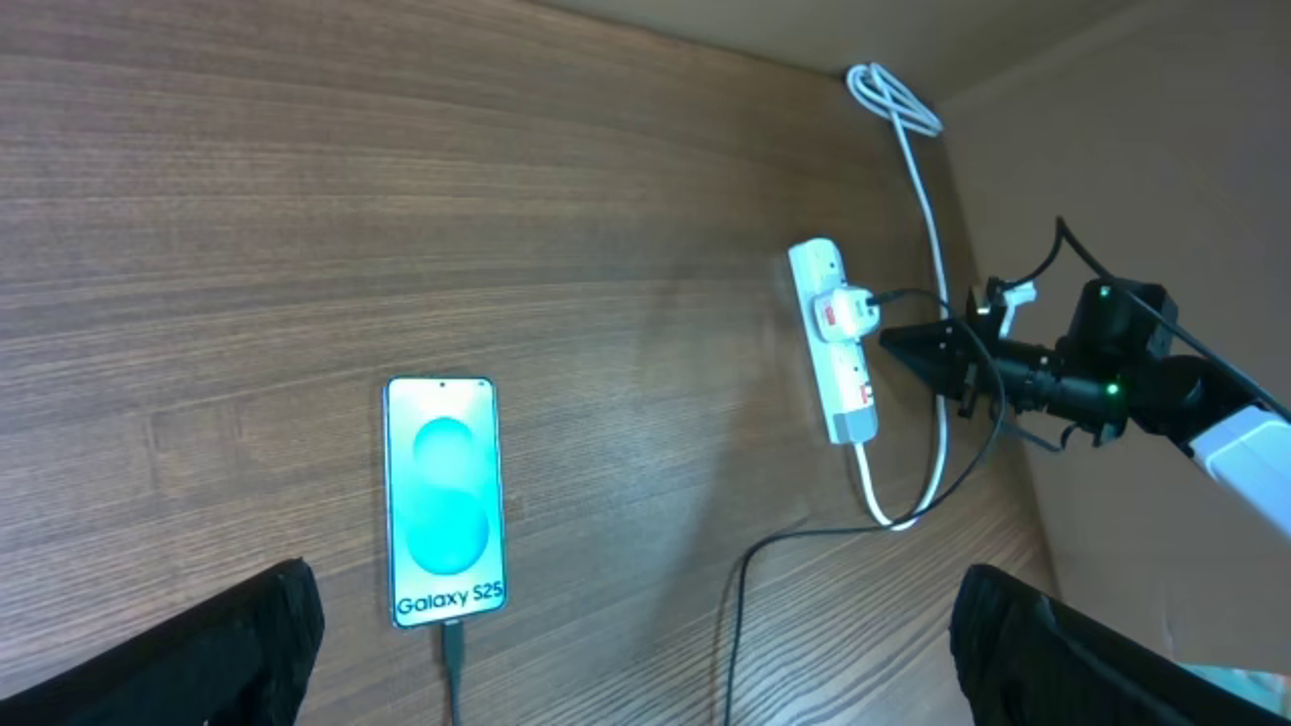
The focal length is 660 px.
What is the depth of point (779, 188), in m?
0.66
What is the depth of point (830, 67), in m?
0.75
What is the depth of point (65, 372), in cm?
30.4
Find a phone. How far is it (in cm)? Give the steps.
Location: (446, 533)
Edge pixels: (439, 378), (449, 618)
Span in the image = sqrt((449 - 439)^2 + (618 - 378)^2) = 240 px
Actual span ≈ 14.3 cm
Depth = focal length * actual span / span in the image = 660 * 14.3 / 240 = 39.3 cm
